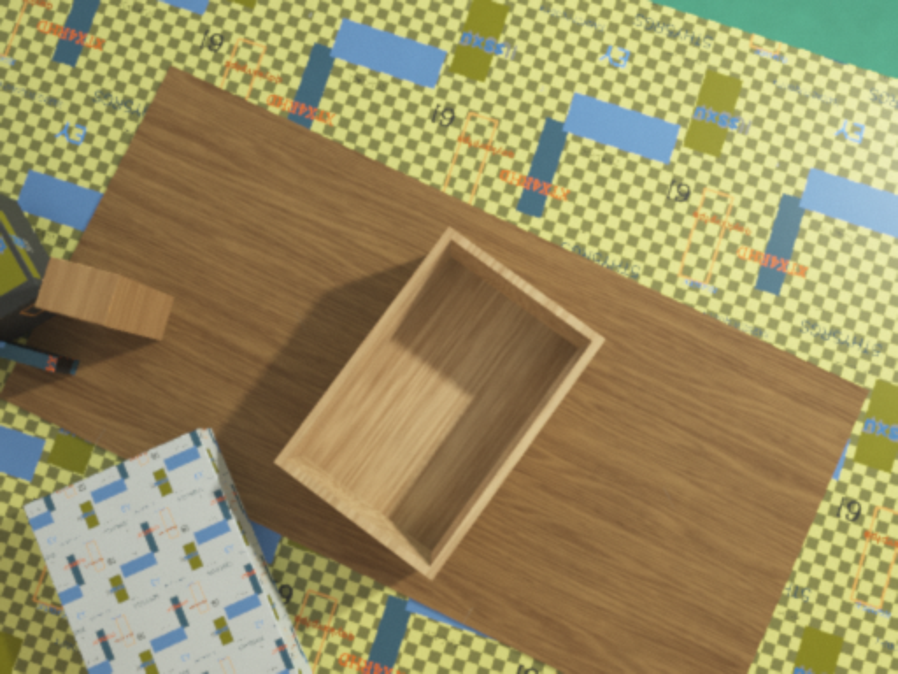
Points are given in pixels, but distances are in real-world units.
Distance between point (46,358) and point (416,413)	10.9 inches
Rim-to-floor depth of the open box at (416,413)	2.7 inches
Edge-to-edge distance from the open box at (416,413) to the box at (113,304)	5.4 inches
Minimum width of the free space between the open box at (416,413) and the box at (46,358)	7.2 inches
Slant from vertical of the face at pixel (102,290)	90 deg
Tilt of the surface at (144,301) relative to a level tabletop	90 deg
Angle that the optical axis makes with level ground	85 deg
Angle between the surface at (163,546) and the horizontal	0 deg
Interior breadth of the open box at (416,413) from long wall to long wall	4.8 inches
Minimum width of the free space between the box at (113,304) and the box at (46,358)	1.3 inches
